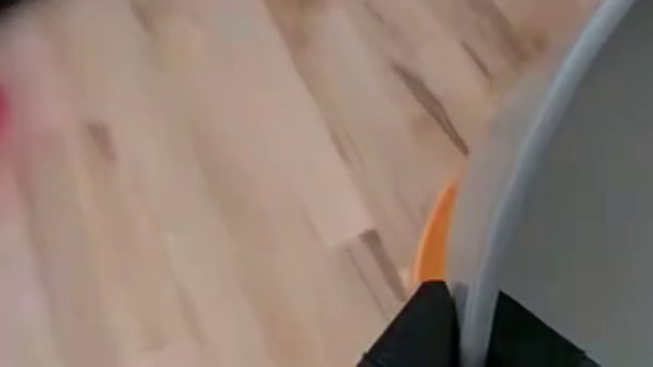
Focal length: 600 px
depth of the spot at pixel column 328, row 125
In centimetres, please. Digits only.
39.2
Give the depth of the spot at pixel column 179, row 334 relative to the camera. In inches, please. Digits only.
14.8
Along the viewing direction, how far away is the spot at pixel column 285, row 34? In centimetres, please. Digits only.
42.9
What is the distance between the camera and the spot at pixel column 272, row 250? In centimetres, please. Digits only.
37.5
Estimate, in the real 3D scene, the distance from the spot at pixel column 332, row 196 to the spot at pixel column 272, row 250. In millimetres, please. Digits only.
49
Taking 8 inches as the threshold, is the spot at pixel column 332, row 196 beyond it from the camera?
Yes.
